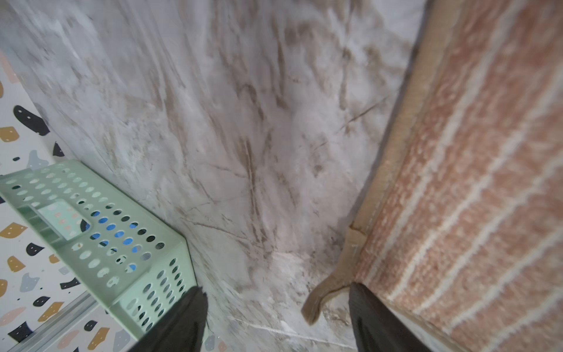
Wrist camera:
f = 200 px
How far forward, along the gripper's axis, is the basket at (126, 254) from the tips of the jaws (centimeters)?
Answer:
Approximately 8.3 cm.
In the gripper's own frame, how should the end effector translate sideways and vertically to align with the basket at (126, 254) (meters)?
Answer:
Left 0.152 m, then down 0.062 m.
